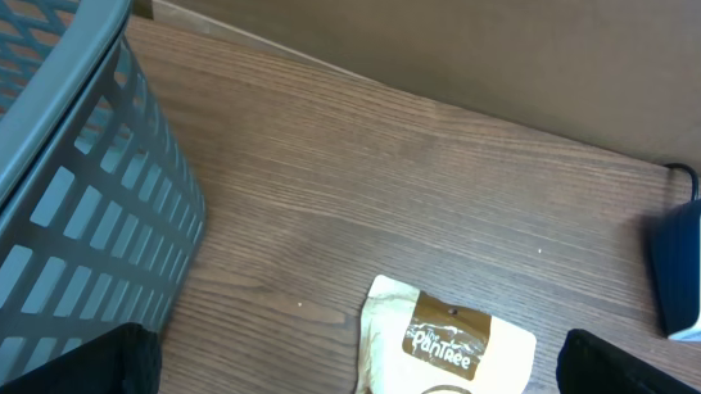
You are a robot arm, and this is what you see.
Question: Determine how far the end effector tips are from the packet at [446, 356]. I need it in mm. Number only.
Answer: 295

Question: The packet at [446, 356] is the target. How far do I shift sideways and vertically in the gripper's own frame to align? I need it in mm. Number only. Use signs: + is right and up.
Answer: (80, -207)

